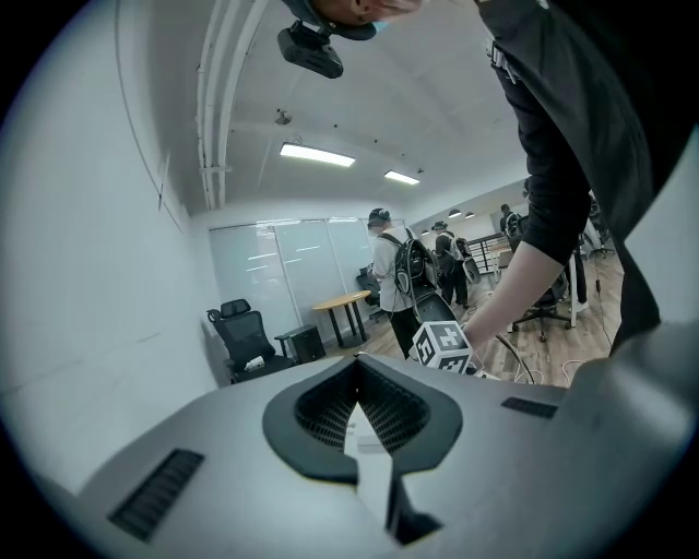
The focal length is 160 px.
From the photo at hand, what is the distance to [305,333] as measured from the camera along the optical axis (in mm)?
2371

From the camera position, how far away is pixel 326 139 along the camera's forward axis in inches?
101.82

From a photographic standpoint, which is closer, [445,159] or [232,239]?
[232,239]

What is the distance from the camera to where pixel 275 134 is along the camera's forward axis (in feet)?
6.733

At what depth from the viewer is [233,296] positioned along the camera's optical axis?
2229mm

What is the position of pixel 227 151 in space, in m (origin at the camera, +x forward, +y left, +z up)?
(1.928, 2.040, 2.088)

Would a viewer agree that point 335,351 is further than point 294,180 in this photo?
No

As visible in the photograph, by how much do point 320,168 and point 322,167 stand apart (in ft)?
0.181

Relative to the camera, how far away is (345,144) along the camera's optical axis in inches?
112.96

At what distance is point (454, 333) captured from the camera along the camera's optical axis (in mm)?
231

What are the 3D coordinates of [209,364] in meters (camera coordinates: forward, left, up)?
(1.334, 1.545, -0.944)

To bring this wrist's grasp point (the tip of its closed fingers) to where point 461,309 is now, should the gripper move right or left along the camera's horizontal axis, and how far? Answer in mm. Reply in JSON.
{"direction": "right", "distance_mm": 2044}

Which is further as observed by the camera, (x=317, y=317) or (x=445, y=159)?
(x=445, y=159)

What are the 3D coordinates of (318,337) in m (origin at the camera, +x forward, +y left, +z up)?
(2.488, 0.524, -0.959)

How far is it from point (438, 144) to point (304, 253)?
4.456 meters

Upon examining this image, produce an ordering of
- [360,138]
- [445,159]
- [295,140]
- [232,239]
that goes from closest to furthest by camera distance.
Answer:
1. [295,140]
2. [232,239]
3. [360,138]
4. [445,159]

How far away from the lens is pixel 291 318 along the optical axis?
108.89 inches

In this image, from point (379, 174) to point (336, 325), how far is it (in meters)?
4.091

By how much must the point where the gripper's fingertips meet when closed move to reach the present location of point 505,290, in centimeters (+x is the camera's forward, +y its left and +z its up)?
(8.7, -22.7, 3.3)

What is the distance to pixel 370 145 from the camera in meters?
3.128

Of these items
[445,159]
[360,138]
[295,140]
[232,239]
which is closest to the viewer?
[295,140]

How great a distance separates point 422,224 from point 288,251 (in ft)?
14.365

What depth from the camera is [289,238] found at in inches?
117.85

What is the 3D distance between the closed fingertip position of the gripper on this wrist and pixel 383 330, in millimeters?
3065

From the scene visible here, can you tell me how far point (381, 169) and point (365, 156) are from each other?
799 millimetres

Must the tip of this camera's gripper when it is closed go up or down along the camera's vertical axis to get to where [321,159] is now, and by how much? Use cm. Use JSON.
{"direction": "up", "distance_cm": 186.7}

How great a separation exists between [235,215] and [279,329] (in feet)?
6.888
